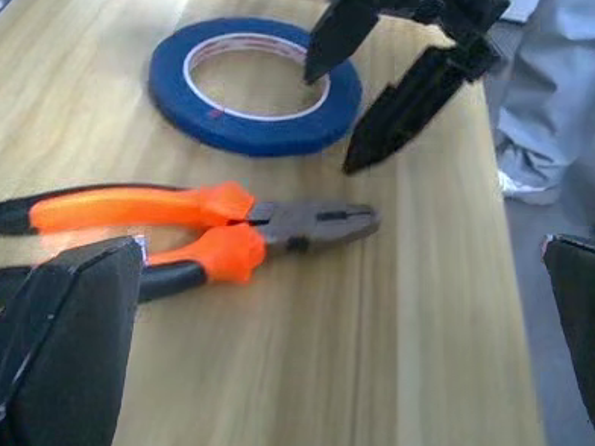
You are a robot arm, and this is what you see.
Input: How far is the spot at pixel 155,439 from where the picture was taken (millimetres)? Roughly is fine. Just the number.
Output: 195
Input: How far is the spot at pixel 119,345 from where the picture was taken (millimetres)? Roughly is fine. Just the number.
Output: 91
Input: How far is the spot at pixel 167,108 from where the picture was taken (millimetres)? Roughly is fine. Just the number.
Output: 292
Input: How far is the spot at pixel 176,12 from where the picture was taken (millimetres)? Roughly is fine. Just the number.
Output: 361
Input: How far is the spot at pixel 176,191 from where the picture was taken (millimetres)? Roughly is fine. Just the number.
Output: 250
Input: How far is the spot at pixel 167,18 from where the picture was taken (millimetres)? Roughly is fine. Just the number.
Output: 356
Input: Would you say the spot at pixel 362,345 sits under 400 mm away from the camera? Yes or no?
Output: Yes
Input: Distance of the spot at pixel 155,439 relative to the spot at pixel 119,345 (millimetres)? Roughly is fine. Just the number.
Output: 118
